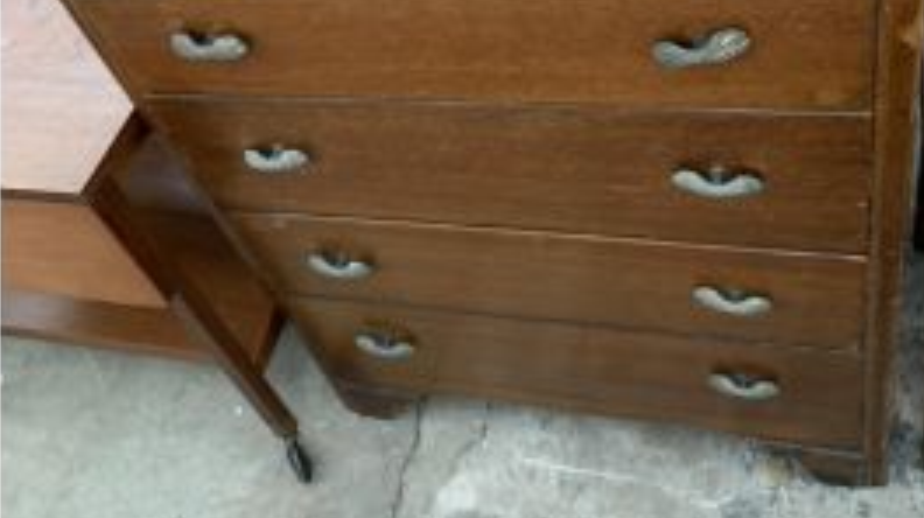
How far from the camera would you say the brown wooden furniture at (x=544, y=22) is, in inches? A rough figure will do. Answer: around 37 in
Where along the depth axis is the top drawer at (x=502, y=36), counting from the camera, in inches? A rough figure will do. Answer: around 39 in
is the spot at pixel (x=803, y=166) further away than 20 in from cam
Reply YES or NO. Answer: YES
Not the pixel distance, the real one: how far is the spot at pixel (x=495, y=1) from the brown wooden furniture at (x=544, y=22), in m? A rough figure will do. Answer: around 0.04 m
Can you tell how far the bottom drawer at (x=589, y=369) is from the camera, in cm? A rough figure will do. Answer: around 141 cm
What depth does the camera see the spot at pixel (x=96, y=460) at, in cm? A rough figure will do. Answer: around 181 cm
